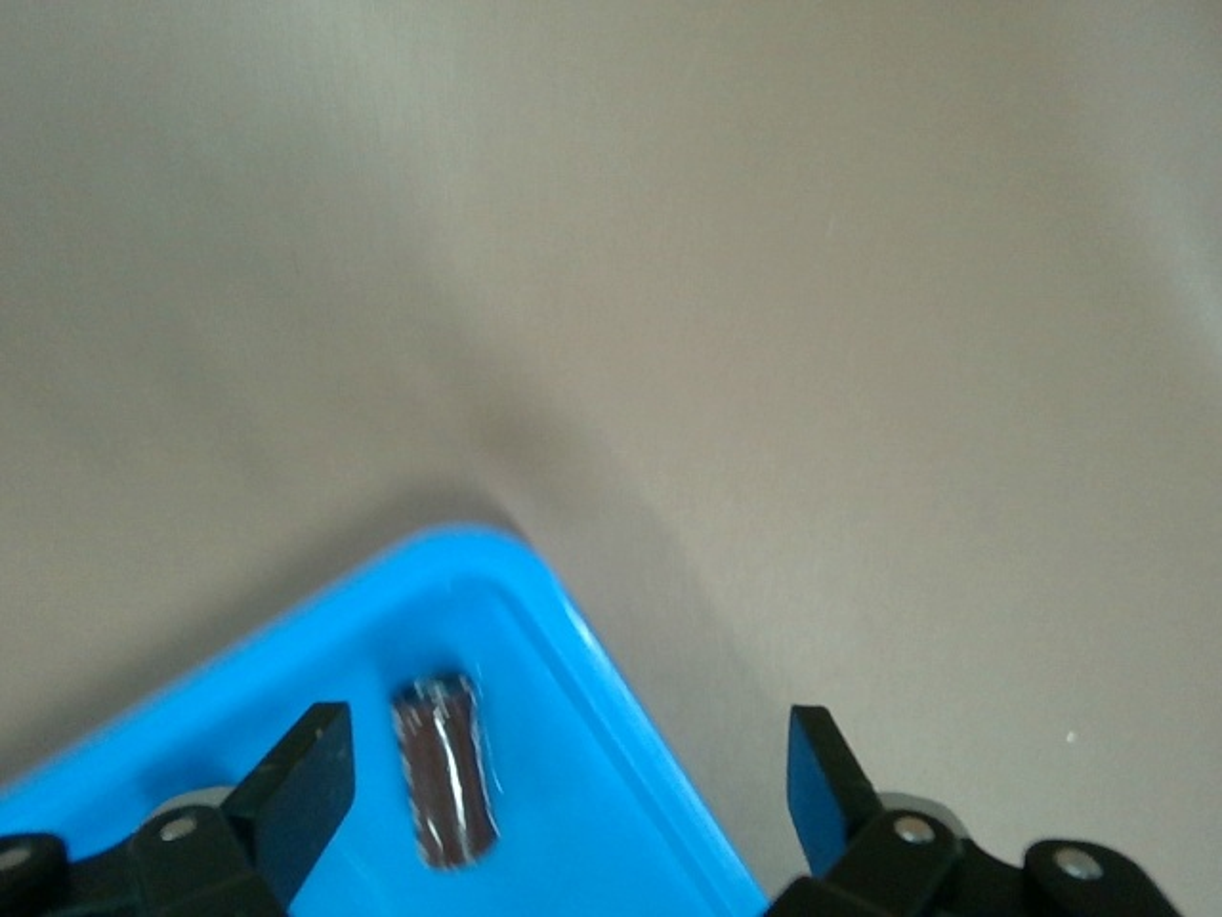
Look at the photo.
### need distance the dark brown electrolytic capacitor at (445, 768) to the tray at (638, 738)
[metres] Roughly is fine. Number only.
0.06

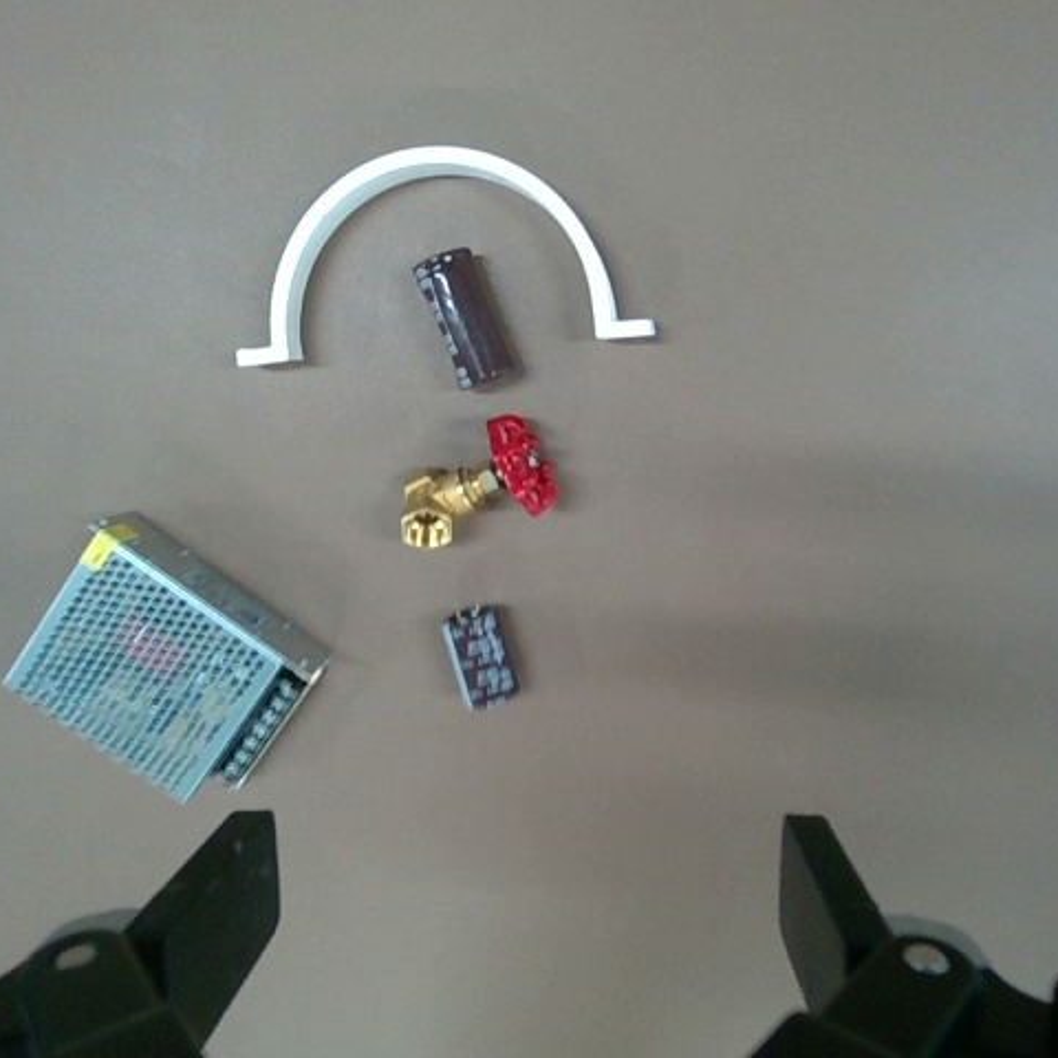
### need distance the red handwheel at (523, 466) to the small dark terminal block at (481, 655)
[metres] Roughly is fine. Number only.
0.10

